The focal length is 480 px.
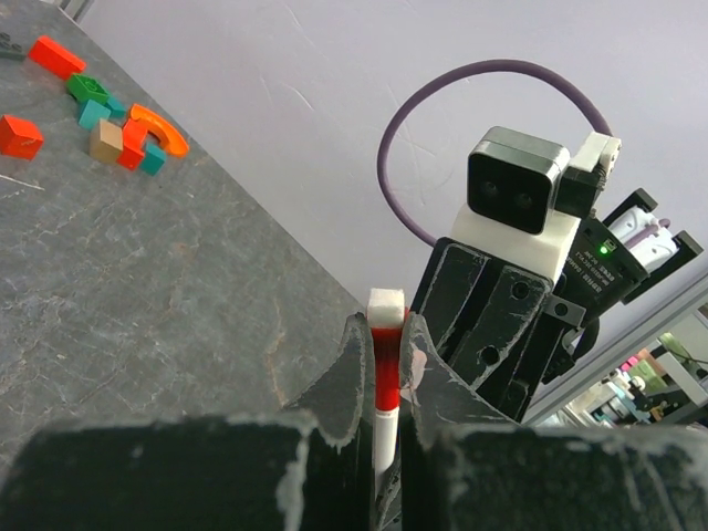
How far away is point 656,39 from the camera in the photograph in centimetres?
63.5

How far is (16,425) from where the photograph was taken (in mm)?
296

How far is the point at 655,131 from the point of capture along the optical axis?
664 mm

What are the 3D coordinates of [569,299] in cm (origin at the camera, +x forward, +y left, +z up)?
(27.2, -12.7, -2.0)

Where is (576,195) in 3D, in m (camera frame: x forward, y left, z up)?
(0.212, -0.103, 0.032)

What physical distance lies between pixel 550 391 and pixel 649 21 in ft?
1.945

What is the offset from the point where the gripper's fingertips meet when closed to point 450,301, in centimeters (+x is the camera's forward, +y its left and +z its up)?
(6.6, -3.3, 0.3)

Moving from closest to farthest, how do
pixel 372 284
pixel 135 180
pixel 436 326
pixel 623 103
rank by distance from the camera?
1. pixel 436 326
2. pixel 135 180
3. pixel 623 103
4. pixel 372 284

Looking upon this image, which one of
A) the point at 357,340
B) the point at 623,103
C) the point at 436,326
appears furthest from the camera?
the point at 623,103

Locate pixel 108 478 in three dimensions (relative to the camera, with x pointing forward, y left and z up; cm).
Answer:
(3.3, 1.6, -1.4)

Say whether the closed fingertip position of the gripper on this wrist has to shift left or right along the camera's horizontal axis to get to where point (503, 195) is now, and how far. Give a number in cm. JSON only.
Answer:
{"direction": "right", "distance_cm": 6.0}

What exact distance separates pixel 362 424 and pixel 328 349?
54.8 centimetres

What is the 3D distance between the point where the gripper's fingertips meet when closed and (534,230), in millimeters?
115

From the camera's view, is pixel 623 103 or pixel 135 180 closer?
pixel 135 180

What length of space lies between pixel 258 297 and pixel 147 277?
0.143m

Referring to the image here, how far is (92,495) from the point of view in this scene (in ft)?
0.106

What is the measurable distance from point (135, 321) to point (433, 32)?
1.851 ft

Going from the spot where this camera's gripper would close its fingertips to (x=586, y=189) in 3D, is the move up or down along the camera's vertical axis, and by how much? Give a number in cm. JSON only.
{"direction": "up", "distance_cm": 5.3}

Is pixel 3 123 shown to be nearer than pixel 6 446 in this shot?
No

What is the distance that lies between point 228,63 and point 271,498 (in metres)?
0.832

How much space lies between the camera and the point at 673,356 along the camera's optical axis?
839 millimetres

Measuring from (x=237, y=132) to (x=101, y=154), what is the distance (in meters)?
0.280

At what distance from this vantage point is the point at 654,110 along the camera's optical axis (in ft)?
2.156

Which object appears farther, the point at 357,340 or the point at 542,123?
the point at 542,123

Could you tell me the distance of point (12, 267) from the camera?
372 millimetres

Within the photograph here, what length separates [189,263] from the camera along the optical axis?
0.530 metres

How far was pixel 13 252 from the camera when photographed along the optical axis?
383mm
